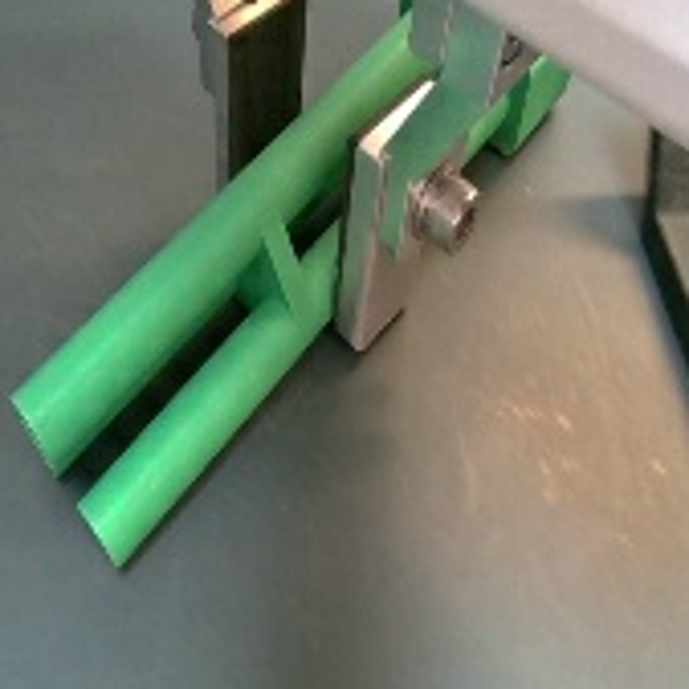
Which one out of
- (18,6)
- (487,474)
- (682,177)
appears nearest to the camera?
(487,474)

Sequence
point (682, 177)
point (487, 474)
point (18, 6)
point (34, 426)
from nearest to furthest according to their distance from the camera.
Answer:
point (34, 426) → point (487, 474) → point (682, 177) → point (18, 6)

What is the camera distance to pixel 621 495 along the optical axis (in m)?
0.132

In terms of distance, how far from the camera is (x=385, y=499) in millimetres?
129

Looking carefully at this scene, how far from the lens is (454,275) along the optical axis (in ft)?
0.515

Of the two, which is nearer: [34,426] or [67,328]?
[34,426]

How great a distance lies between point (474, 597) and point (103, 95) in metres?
0.146

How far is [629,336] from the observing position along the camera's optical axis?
0.151 meters

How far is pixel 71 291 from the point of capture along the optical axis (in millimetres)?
149

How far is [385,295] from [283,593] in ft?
0.170

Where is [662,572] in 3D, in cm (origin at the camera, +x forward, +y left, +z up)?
(12.5, -5.9, -3.2)

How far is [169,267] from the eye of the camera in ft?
0.406

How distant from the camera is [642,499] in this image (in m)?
0.132

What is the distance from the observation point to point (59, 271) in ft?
0.498

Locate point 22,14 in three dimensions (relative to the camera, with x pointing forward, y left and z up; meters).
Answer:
(0.202, 0.106, 0.082)

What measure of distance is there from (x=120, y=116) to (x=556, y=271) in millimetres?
122

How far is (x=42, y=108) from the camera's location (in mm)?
180

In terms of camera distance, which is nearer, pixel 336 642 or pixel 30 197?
pixel 336 642

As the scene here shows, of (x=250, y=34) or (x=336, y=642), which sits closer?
(x=336, y=642)

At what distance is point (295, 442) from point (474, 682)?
49 mm

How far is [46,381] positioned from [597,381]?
0.114m

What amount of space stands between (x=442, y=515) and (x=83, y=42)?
6.12 inches

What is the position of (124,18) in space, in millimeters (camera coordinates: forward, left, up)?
(202, 71, 79)
